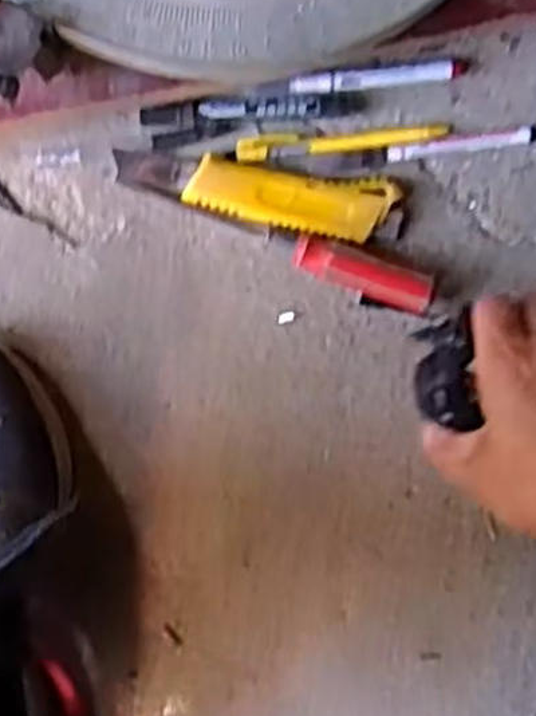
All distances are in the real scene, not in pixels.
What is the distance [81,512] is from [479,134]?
1.073 feet

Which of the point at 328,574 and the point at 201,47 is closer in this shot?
the point at 201,47

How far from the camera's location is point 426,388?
1.922ft

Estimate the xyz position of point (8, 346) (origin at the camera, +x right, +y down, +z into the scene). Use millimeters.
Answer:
(-151, -8, 621)

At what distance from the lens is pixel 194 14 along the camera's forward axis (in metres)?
0.543

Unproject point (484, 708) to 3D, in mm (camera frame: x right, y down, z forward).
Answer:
(132, 211, 692)

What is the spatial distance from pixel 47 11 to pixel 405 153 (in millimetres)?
230

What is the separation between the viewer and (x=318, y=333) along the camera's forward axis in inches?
25.89

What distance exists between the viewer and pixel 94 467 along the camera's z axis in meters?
0.643

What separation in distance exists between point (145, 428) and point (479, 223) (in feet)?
0.788

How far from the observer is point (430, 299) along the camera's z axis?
0.640 m

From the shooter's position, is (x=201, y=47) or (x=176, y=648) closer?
(x=201, y=47)

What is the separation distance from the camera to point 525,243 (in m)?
0.656

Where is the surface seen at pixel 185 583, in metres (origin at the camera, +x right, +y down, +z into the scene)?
(-0.050, 0.133, 0.668)

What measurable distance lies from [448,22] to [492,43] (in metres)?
0.050

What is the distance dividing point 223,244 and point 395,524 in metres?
0.203

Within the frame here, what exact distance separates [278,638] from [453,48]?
14.83 inches

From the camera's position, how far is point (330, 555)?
0.676 m

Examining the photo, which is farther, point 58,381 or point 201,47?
point 58,381

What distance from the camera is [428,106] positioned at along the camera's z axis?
0.640 metres

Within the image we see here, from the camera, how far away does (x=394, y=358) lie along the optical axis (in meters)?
0.662
